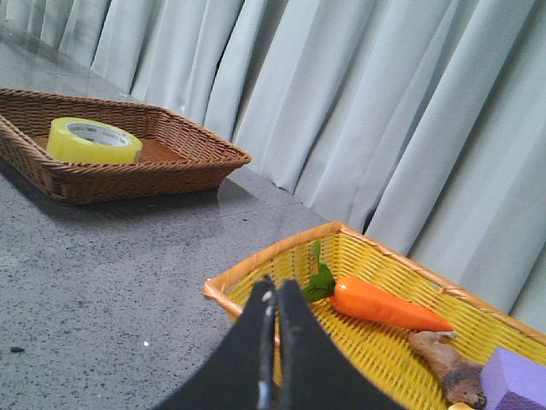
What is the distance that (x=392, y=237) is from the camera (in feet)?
2.26

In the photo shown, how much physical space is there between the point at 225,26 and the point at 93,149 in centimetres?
47.6

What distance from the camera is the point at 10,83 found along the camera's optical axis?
796 millimetres

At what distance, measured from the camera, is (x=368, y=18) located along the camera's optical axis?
2.324 ft

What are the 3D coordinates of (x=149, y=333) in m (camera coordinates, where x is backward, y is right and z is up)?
(-0.347, -0.105, -0.113)

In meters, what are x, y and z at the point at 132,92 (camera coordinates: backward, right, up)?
(-1.072, -0.367, 0.264)

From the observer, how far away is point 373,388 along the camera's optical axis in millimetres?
66

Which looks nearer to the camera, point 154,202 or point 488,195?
point 154,202

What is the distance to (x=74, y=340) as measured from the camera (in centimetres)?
31.3

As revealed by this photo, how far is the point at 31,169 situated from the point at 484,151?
59.8cm

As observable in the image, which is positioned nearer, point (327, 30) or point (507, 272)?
point (507, 272)

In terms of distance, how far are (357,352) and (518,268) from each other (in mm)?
321

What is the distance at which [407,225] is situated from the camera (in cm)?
67.4

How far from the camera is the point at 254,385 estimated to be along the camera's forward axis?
6.7 centimetres

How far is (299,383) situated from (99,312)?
32.5 centimetres

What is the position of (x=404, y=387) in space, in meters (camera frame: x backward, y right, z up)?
(-0.391, 0.119, -0.177)

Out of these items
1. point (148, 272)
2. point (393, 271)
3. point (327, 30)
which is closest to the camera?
point (148, 272)

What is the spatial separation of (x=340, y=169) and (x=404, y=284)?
25.8 centimetres

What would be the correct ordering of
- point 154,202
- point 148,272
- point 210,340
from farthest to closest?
point 154,202
point 148,272
point 210,340

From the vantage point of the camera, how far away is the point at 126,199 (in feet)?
1.77

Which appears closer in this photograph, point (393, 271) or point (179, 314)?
point (179, 314)

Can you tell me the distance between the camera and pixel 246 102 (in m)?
0.85

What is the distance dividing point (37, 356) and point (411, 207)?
1.774 ft
